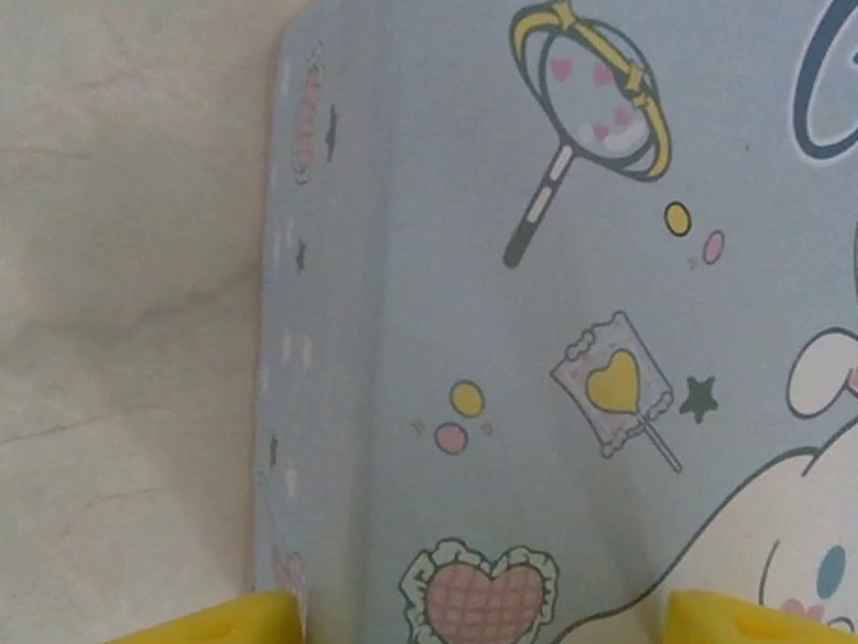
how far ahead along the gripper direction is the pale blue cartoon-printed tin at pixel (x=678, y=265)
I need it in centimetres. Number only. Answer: 0.9
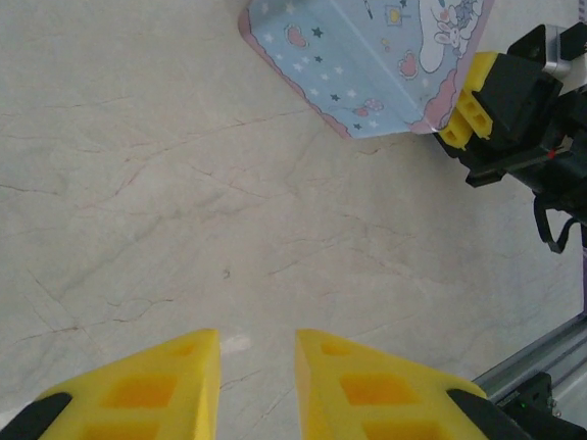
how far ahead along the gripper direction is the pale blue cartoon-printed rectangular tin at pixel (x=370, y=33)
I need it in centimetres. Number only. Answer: 15.7
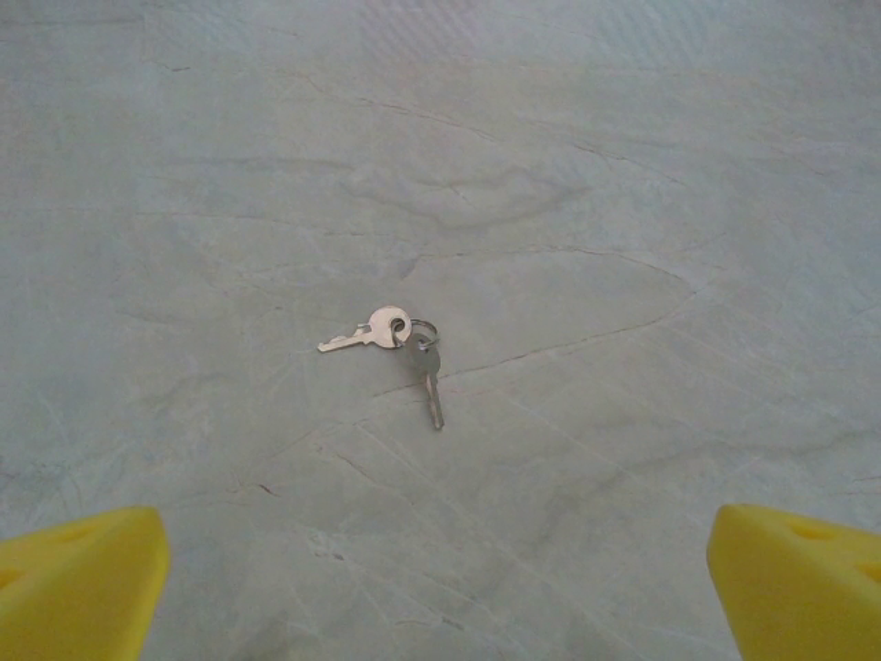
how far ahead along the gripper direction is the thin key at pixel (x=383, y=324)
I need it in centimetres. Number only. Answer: 9.3
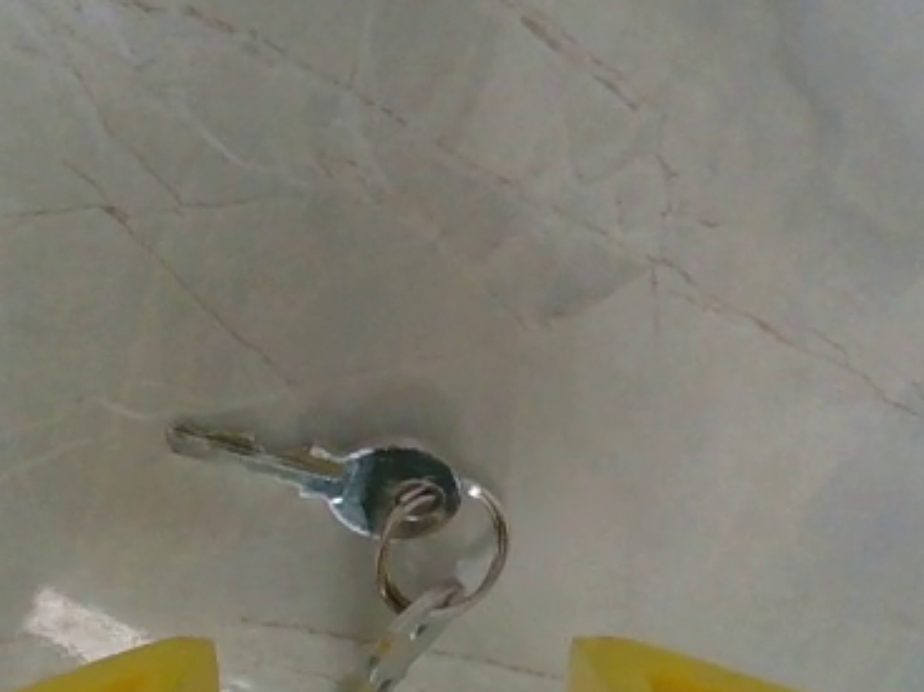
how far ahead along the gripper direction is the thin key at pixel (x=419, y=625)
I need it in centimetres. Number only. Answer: 1.7
